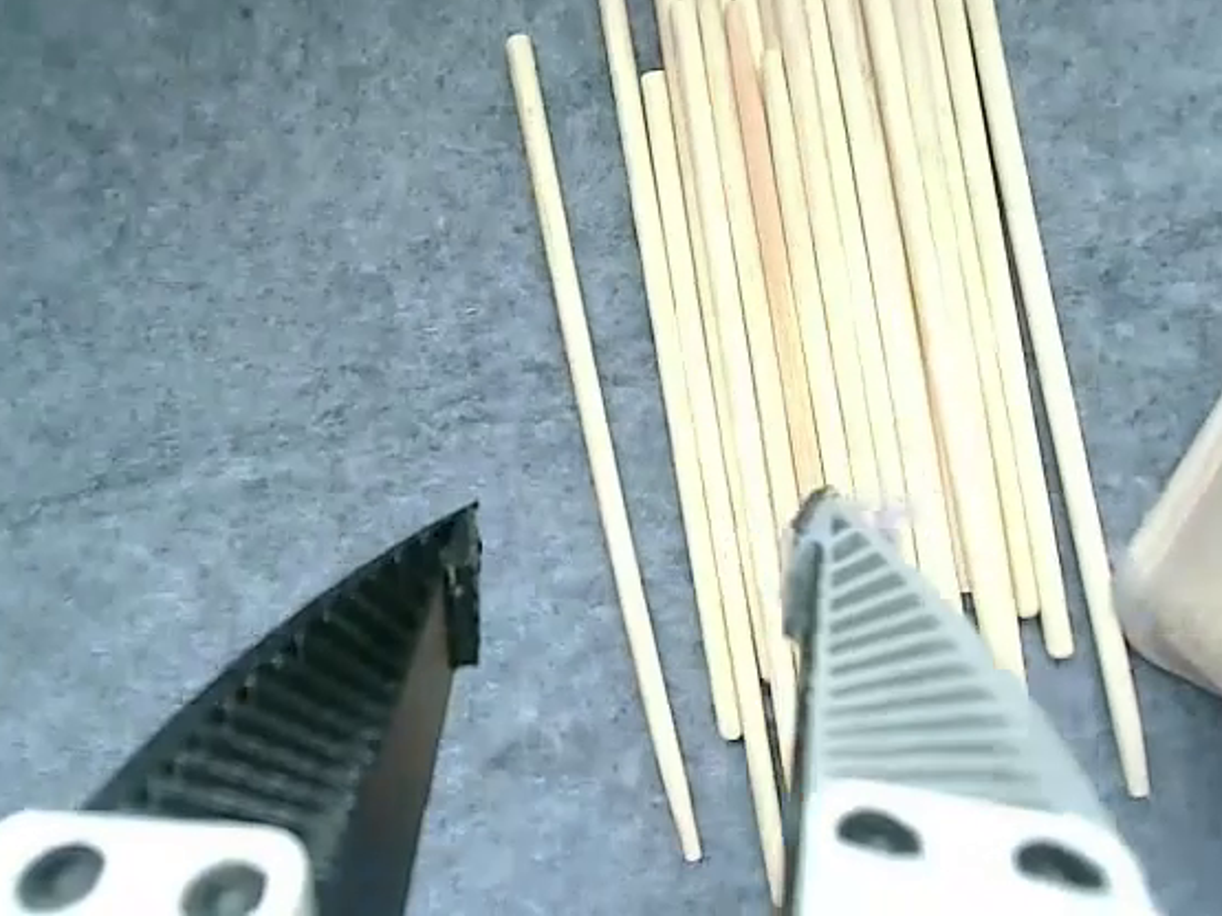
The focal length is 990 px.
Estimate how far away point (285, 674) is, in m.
0.101
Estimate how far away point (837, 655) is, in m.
0.099
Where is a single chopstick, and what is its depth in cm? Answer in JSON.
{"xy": [591, 408], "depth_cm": 22.4}
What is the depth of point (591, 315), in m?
0.227
